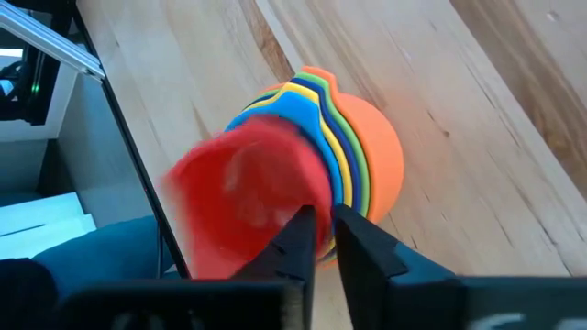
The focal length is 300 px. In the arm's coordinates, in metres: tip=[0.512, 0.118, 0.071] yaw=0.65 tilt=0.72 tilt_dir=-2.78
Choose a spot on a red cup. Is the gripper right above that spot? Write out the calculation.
Red cup: pixel (244, 192)
Going straight down, the gripper lands at: (391, 188)
Offset right in the picture ~ -0.037 m
Offset up in the picture ~ 0.004 m
Picture right, in the arm's axes = (cos(yaw), sin(yaw)) = (cos(0.65), sin(0.65)) = (0.796, 0.605)
Picture up, in the arm's axes = (-sin(yaw), cos(yaw)) = (-0.605, 0.796)
Move = offset right * picture right + offset up * picture up = -0.037 * (0.796, 0.605) + 0.004 * (-0.605, 0.796) = (-0.032, -0.019) m
New position = tip + move = (0.512, 0.118) + (-0.032, -0.019) = (0.480, 0.099) m
Length of the move = sqrt((-0.032)**2 + (-0.019)**2) = 0.037 m
Lined up (within 0.02 m)? 0.037 >= 0.02, so no
